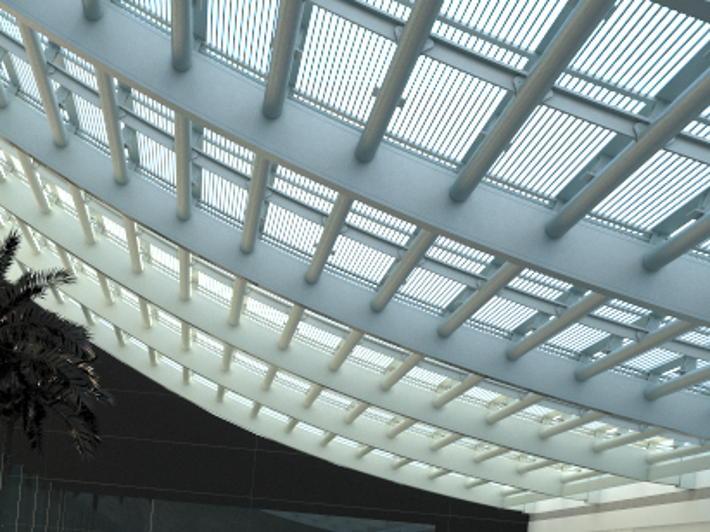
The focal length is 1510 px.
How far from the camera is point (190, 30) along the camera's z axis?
1345 centimetres

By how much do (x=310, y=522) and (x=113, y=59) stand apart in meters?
24.1

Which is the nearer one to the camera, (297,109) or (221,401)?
(297,109)

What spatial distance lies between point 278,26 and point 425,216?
114 inches

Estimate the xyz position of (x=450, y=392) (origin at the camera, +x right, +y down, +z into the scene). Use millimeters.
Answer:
(1537, 2076, 24662)

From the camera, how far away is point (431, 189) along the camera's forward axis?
14420 millimetres

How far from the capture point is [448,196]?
14430 mm

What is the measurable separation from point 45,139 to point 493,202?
8069mm

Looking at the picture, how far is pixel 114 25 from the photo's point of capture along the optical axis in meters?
14.4

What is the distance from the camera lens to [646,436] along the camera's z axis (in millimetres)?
23557

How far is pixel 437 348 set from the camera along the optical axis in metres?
20.3

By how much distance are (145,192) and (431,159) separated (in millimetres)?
6738

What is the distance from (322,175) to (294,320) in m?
9.08

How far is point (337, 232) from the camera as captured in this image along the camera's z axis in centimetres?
1731

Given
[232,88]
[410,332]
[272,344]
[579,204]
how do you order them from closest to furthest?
1. [579,204]
2. [232,88]
3. [410,332]
4. [272,344]

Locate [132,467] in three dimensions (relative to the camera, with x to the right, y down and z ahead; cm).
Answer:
(-570, 513, 3805)

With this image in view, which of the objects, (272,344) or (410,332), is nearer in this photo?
(410,332)

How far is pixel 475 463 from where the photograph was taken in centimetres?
3234

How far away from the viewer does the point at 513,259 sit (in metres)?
14.5

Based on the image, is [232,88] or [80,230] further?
[80,230]

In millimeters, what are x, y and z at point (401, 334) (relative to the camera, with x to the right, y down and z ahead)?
(616, 926, 20329)

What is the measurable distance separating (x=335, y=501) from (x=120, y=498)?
5.65m

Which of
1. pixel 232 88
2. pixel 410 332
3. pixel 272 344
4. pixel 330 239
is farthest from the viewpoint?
pixel 272 344
